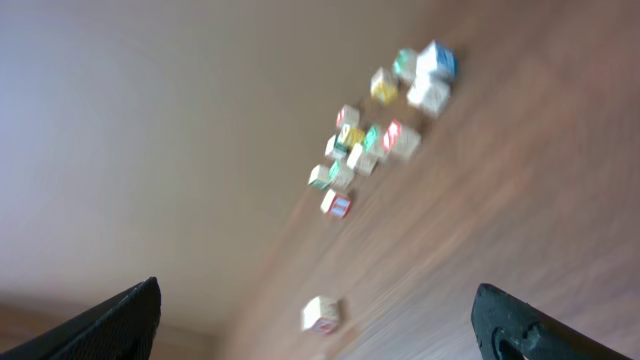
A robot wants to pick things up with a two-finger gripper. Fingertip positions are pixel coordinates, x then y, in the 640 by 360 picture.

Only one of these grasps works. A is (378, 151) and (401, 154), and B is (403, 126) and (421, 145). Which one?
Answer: B

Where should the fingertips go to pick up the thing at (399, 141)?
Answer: [[395, 161], [418, 123]]

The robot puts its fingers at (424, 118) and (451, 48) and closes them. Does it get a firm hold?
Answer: Yes

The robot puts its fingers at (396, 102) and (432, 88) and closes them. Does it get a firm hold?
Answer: No

